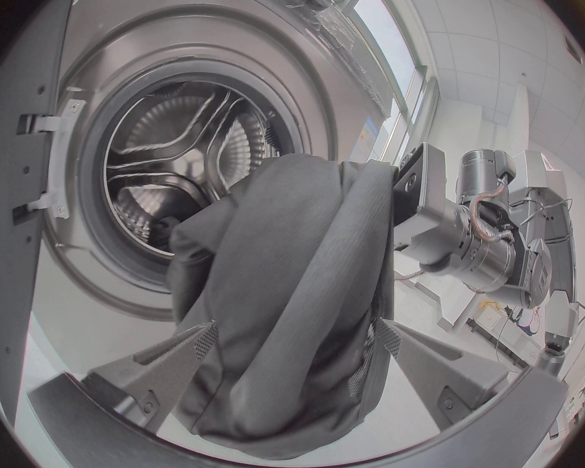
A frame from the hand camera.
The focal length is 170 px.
lens-to-point at (387,195) distance: 8.8 cm
real distance the point at (360,185) to the point at (355,103): 28.4 cm
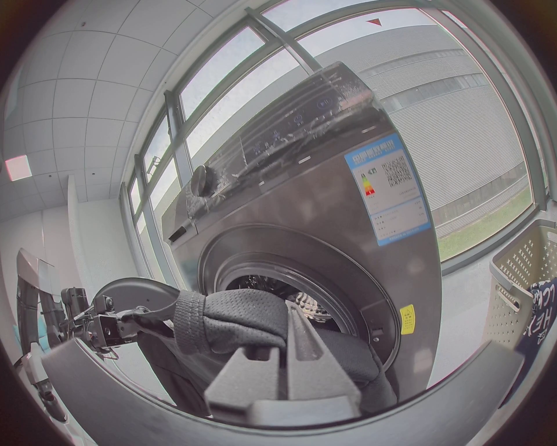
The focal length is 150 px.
lens-to-point at (409,257) distance: 14.0 cm
real distance the point at (321,210) to the point at (381,243): 8.3 cm
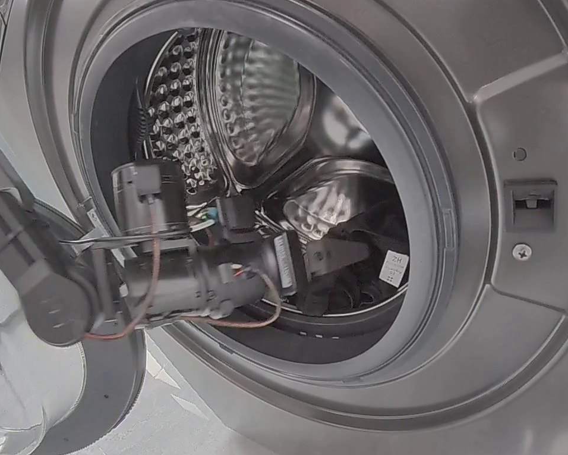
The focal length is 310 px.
lens-to-point at (391,430) distance: 23.9 cm
real distance the point at (472,142) to the point at (391,430): 24.5 cm
